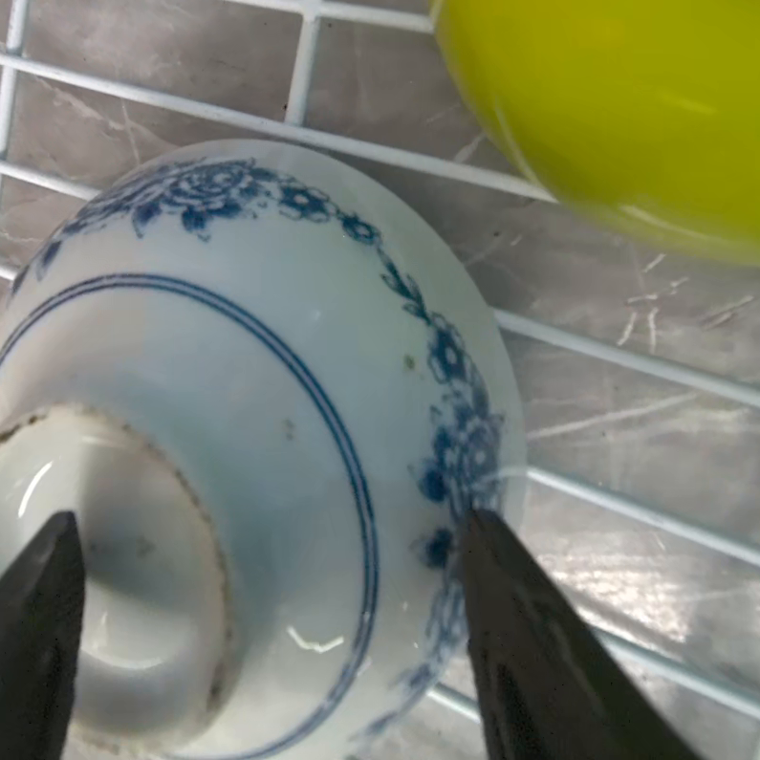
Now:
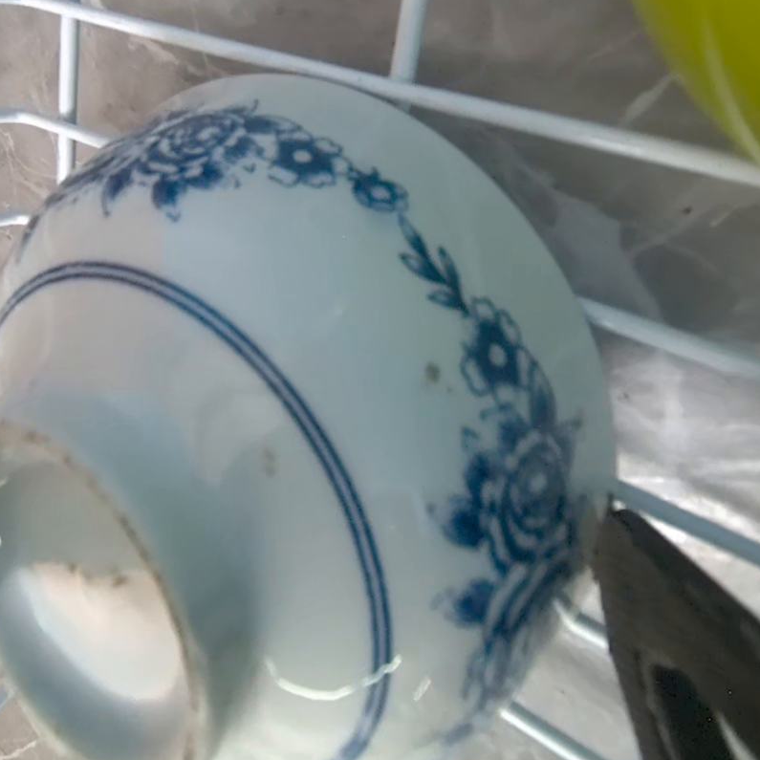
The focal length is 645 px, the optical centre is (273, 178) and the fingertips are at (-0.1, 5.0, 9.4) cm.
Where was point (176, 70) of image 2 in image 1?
[98, 124]
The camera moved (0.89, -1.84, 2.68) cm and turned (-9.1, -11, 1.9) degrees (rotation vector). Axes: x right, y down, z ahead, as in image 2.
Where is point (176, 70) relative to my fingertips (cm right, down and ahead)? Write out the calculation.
In image 1: (98, 124)
Lens distortion: small
With the camera's turn undone = (98, 124) rotated by (9.1, 11, -1.9) degrees = (220, 26)
Disparity in x = 220 − 176 = 44 px
Pixels from centre = 220 − 273 = -53 px
Depth = (focal length × move right − pixels from centre × move ahead) ÷ disparity = (645 × 0.89 − (-53) × 2.68) ÷ 44 = (574.05 − (-142.04)) ÷ 44 = 716.09 ÷ 44 = 16.3 cm
Right of the camera = (x − centre x) × depth ÷ focal length = (176 − 273) × 16.3 ÷ 645 = -2.5 cm
Down from the camera = (y − centre y) × depth ÷ focal length = (70 − 178) × 16.3 ÷ 645 = -2.7 cm
Offset = (right, down, depth) − fingertips = (-2.5, -2.7, 16.3) − (-0.1, 5.0, 9.4) = (-2.4, -7.7, 6.9) cm
Between the fingers? no
